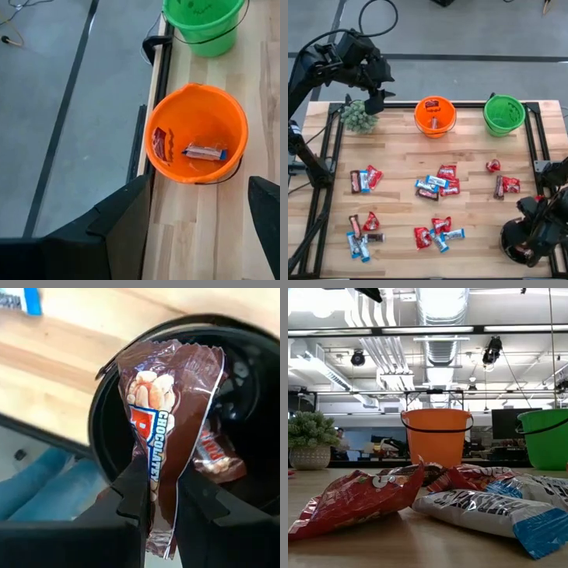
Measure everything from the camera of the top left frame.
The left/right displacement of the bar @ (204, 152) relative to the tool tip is 4 cm right.
